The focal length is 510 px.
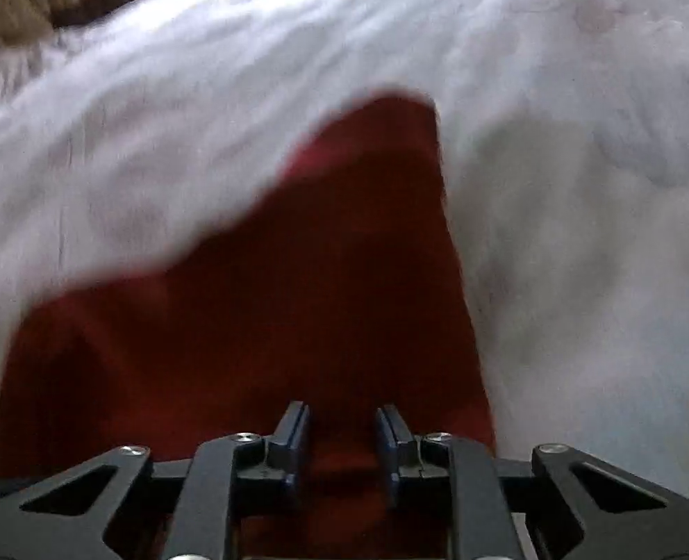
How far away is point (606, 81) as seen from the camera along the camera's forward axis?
0.887ft

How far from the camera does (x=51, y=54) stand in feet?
3.57

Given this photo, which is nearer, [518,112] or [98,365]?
[98,365]

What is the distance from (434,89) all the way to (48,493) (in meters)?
0.31

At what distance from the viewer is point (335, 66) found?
400 mm

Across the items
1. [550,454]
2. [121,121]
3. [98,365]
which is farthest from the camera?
[121,121]

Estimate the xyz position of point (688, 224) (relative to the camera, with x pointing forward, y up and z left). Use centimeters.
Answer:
(18.0, 2.4, -14.2)

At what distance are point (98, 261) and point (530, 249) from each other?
23.3cm

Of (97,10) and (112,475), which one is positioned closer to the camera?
(112,475)

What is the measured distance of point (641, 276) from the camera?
169 mm

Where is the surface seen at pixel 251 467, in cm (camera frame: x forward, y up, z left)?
(9.6, -3.6, 1.8)

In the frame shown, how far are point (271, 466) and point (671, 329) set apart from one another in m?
0.14

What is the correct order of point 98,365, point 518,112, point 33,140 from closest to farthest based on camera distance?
point 98,365, point 518,112, point 33,140

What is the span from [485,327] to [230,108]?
0.991ft

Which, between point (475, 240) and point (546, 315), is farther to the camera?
point (475, 240)

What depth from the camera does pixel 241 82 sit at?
0.43 m

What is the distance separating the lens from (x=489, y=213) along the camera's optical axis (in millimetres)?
212

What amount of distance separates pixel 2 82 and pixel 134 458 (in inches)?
53.74

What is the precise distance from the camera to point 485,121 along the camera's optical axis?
0.26 metres

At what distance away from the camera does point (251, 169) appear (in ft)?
0.99

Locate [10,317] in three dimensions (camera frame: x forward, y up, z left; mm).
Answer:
(263, -20, 199)

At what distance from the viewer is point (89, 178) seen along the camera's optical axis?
37.5 centimetres

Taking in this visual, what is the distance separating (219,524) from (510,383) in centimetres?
11.1
